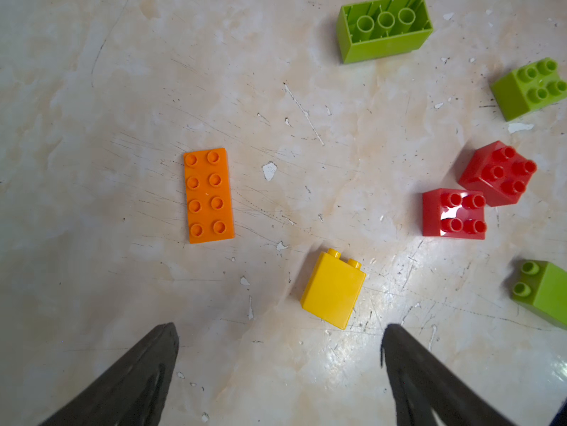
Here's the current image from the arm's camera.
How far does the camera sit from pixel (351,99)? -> Pixel (351,99) sits about 19.3 cm away.
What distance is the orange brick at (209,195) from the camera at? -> It's about 17.1 cm away.
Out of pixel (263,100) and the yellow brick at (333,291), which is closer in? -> The yellow brick at (333,291) is closer.
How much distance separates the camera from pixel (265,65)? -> I'd say 19.2 cm.
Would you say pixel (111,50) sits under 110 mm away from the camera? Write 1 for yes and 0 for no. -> 0
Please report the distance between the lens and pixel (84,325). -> Pixel (84,325) sits about 16.9 cm away.
